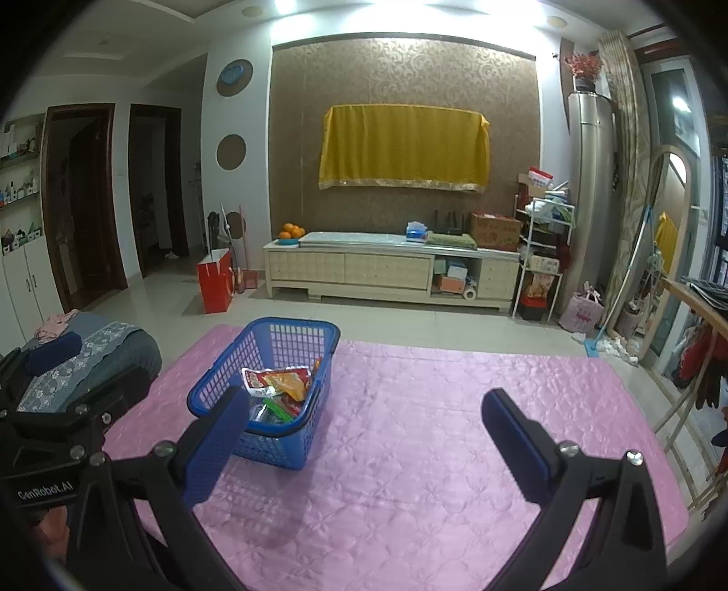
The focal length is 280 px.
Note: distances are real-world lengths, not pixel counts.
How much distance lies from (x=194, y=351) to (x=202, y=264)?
118.2 centimetres

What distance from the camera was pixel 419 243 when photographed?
5.637 ft

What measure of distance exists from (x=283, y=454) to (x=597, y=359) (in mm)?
814

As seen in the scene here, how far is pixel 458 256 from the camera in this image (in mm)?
1755

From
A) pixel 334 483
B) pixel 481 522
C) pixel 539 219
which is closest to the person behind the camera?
pixel 481 522

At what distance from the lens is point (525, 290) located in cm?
165.4

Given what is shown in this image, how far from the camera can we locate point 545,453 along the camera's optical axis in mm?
64

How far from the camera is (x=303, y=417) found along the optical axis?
0.308m

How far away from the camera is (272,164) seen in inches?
75.02

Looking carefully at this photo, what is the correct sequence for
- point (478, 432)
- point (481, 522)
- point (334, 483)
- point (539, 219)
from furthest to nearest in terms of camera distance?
point (539, 219)
point (478, 432)
point (334, 483)
point (481, 522)

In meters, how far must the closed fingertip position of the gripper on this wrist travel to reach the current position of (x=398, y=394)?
0.420

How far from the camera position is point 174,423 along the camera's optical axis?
1.326 ft

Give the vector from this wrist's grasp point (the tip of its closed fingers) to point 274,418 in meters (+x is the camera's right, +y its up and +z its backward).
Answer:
(-0.139, -0.131, -0.255)

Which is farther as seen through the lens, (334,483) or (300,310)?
(300,310)

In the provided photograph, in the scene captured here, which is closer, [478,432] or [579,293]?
[478,432]

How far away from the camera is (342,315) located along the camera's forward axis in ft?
5.707

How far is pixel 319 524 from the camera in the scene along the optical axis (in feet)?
0.920

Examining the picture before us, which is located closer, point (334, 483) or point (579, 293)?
point (334, 483)

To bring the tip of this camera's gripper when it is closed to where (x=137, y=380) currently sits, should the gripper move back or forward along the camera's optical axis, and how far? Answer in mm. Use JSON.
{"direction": "back", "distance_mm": 30}

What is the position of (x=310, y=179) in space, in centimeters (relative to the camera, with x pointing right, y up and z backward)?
(-41.2, 98.1, -191.8)

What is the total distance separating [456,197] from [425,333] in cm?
102.3

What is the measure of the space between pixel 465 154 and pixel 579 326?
1.413 m

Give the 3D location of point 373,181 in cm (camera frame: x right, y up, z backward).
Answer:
(5.5, 88.7, -178.9)

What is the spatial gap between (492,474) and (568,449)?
1.247 ft

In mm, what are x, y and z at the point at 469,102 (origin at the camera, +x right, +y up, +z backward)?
(744, 1474, -1478)

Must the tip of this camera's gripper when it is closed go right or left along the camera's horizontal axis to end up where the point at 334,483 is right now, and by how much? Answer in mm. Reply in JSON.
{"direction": "left", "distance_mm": 46}

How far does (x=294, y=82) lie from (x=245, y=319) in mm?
1839
